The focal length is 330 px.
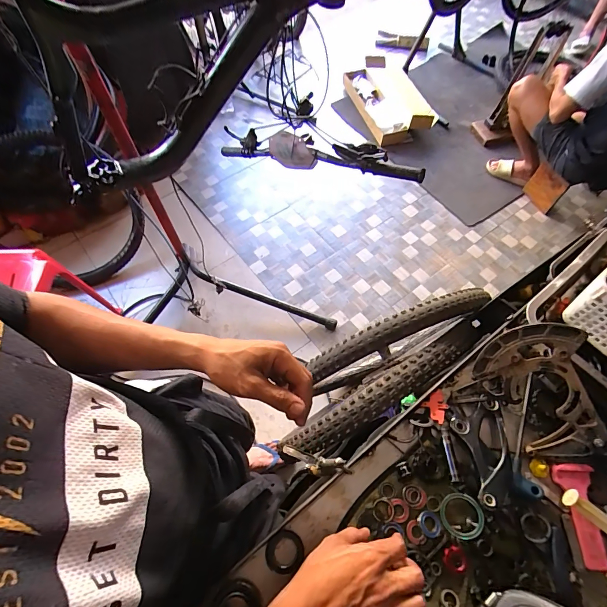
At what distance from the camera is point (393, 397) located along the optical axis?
2.288 feet

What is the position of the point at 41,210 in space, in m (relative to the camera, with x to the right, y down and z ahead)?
(-1.190, -0.418, 1.594)

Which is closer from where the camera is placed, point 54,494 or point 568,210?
point 54,494

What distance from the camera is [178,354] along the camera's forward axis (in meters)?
0.367

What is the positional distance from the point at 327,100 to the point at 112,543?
243.3 cm

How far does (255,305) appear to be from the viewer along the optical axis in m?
1.514

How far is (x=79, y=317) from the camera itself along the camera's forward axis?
1.267ft

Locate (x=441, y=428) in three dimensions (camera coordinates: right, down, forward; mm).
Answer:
(204, 185, 478)

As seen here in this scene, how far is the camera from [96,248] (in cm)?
180.4

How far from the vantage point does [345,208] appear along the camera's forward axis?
180.0cm

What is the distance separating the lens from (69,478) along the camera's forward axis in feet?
0.739

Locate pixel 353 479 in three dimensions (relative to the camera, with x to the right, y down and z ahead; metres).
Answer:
(0.070, 0.244, 0.449)

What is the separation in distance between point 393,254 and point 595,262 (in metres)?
1.137

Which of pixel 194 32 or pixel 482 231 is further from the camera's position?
pixel 194 32

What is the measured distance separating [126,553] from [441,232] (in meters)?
1.794

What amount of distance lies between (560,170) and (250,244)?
1.509m

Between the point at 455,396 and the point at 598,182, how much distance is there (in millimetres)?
1535

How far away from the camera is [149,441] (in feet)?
1.017

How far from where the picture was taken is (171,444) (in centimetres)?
33.6

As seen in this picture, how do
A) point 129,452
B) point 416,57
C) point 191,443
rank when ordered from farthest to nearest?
point 416,57 > point 191,443 > point 129,452

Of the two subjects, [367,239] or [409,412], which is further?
[367,239]

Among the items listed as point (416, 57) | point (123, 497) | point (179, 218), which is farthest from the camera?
point (416, 57)

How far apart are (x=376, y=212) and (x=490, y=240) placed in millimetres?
598
